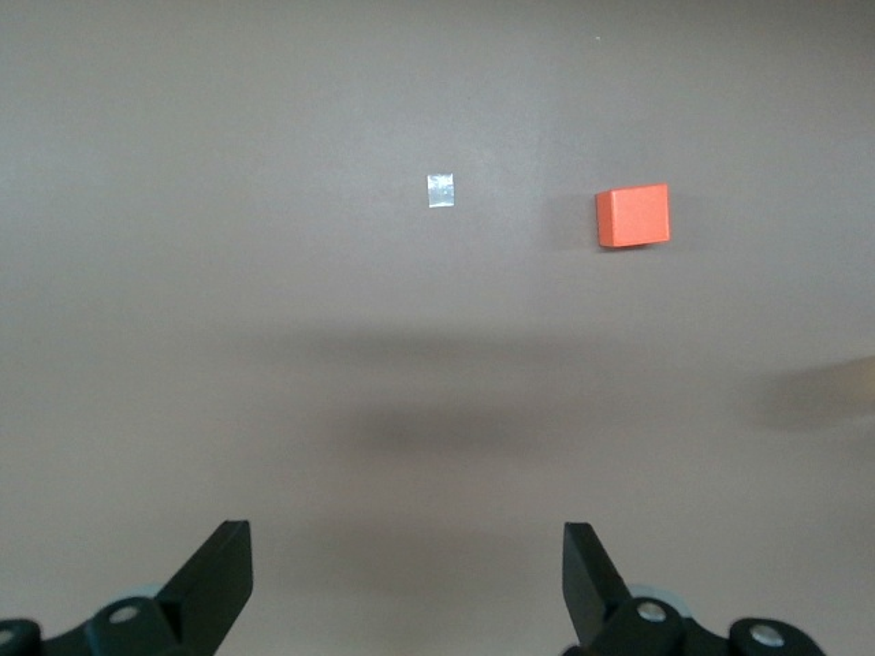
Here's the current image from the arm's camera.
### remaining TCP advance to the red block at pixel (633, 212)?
The forward offset of the red block at pixel (633, 212) from the gripper's fingertips along the tool axis is 0.304 m.

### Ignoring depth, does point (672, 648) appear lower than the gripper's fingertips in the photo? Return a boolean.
True.

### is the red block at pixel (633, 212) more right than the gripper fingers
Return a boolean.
true

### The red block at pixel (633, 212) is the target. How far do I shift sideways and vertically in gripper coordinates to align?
The sideways and vertical offset from the gripper's axis to the red block at pixel (633, 212) is 0.175 m right and 0.141 m up.

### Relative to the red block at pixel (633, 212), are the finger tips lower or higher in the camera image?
In the camera image, the finger tips appear lower than the red block at pixel (633, 212).

